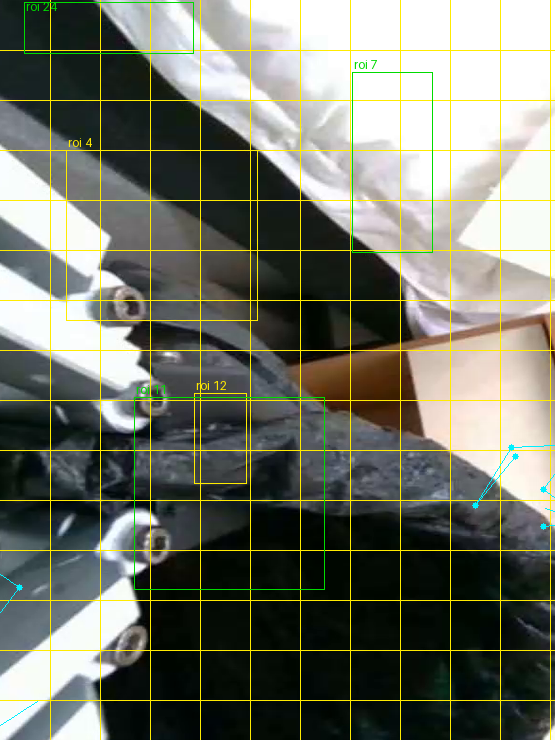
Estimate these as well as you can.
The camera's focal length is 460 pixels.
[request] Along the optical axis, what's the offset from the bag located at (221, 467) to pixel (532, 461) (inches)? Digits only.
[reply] 19.6
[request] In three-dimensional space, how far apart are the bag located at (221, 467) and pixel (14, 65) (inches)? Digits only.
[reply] 15.4
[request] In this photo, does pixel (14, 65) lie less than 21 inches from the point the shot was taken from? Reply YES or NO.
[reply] YES.
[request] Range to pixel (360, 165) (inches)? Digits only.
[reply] 16.3
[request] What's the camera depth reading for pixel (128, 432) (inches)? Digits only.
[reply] 3.8
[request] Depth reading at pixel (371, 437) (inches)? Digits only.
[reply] 4.6
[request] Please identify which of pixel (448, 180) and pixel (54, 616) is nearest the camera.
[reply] pixel (54, 616)
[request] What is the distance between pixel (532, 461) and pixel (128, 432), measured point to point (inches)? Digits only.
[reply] 22.8
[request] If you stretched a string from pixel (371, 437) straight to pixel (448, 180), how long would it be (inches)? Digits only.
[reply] 14.3
